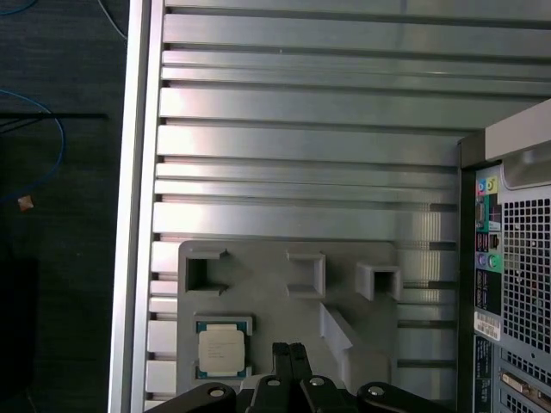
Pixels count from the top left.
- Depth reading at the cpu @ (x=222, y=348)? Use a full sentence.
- The cpu @ (x=222, y=348) sits 31.8 centimetres from the camera.
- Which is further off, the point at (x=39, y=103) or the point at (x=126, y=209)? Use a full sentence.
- Of the pair the point at (x=39, y=103) and the point at (x=126, y=209), the one farther out is the point at (x=39, y=103).
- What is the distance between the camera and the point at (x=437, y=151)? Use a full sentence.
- Along the camera's viewing axis, the point at (x=437, y=151) is 35.0 centimetres out.
